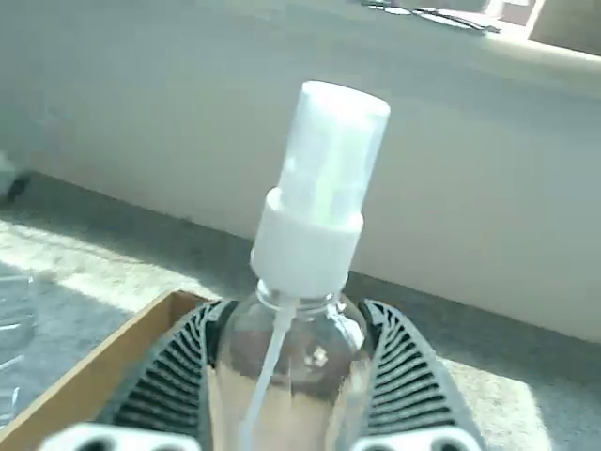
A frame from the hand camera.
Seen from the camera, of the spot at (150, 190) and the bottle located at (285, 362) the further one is the spot at (150, 190).
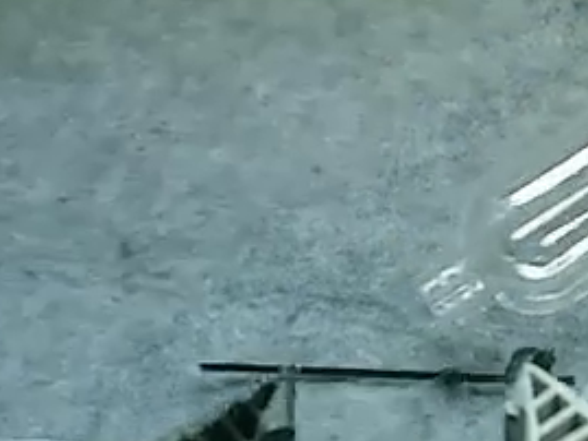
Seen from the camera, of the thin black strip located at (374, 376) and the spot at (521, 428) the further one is the thin black strip located at (374, 376).
